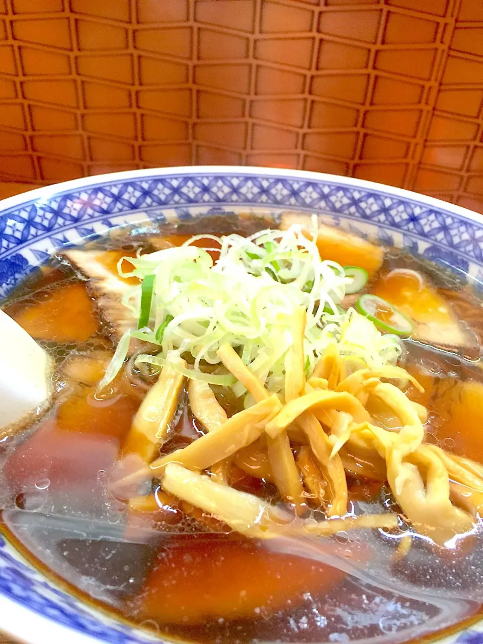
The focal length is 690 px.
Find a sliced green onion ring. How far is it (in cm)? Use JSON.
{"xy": [395, 318], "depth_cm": 23.4}
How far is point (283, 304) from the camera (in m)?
0.203
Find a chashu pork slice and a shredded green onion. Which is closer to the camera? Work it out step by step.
Chashu pork slice: pixel (338, 244), depth ≈ 26.8 cm
Shredded green onion: pixel (246, 305), depth ≈ 20.2 cm
Compare the depths: 20.2 < 26.8
Closer: shredded green onion
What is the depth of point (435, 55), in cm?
28.9
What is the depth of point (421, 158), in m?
0.325
